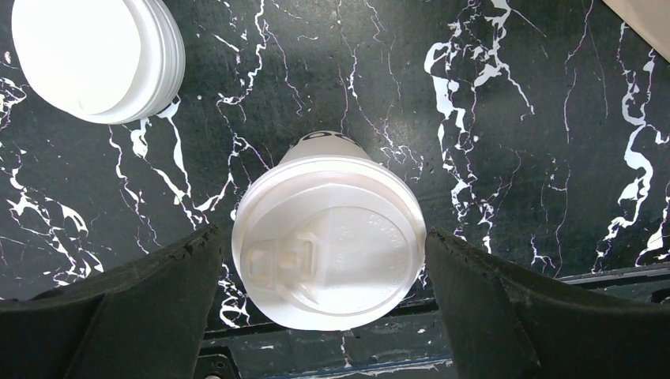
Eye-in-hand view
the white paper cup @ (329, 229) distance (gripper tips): 10 mm.
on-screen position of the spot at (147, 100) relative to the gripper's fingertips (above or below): Above.
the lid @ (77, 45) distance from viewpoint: 187 mm.
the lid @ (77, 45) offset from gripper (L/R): Left: 137 mm.
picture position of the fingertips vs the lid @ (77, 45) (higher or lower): Lower.
